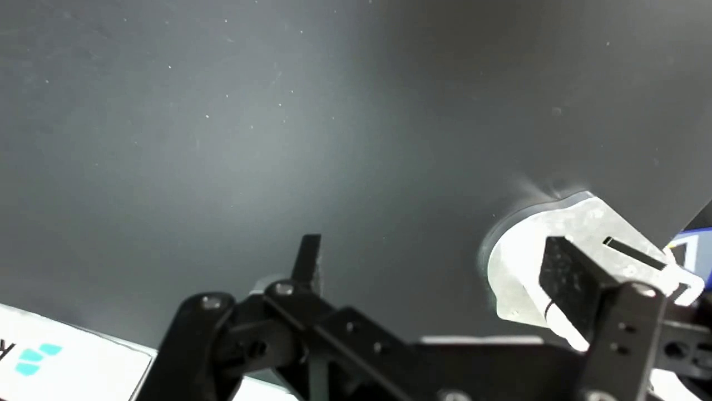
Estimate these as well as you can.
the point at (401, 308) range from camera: 54.3 centimetres.
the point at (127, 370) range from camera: 53.3 centimetres.
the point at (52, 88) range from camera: 39.6 centimetres.
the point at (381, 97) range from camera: 41.7 centimetres.
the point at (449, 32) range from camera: 39.2 centimetres.
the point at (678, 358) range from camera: 11.4 centimetres.
